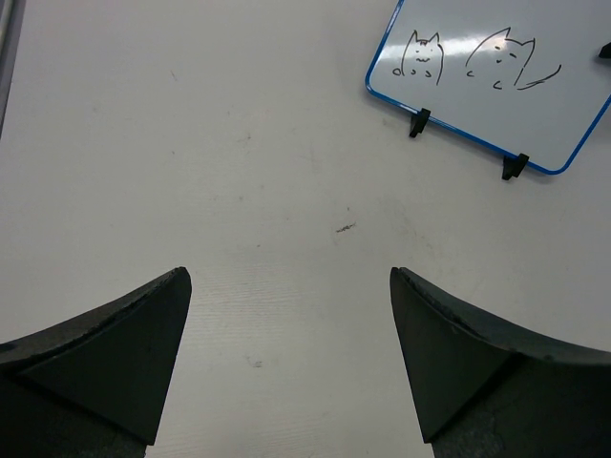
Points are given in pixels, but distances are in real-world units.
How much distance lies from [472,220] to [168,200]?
0.38m

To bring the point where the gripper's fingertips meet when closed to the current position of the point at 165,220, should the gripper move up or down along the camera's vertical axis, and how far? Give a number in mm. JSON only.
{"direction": "up", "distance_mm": 31}

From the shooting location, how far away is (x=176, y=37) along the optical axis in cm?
51.2

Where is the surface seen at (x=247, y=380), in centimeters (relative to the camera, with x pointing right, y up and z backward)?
(-5.8, -15.3, -39.1)

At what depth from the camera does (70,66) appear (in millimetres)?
474

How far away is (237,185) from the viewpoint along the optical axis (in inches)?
17.99

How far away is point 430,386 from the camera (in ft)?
0.35

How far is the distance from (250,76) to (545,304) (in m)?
0.49

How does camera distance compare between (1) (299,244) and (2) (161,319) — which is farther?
(1) (299,244)

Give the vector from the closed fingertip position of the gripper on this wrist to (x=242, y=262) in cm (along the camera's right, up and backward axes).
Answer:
(-6.4, -1.7, -27.9)

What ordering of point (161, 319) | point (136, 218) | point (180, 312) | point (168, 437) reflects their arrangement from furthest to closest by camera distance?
point (136, 218), point (168, 437), point (180, 312), point (161, 319)

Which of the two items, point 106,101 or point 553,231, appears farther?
point 553,231

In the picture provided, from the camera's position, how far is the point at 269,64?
52.1 cm

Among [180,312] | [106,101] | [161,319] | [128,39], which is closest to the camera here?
[161,319]

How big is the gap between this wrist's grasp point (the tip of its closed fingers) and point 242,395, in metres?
0.29

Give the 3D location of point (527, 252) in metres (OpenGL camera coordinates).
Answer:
(0.293, -0.025, -0.487)

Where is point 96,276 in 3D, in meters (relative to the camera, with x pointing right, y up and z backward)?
(-0.222, -0.046, -0.400)

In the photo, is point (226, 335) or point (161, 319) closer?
point (161, 319)

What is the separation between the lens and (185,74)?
496 mm

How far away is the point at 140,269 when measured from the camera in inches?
16.12

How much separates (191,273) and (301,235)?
13.3 centimetres

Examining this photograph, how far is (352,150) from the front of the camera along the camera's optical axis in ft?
1.63

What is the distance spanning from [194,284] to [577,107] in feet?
1.72

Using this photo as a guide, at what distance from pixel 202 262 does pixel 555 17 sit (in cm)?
51.7

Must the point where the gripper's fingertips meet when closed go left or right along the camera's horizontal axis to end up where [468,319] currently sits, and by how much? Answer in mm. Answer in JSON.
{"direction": "right", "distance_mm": 45}

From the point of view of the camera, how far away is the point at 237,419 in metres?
0.38

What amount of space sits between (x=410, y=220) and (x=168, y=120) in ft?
1.08
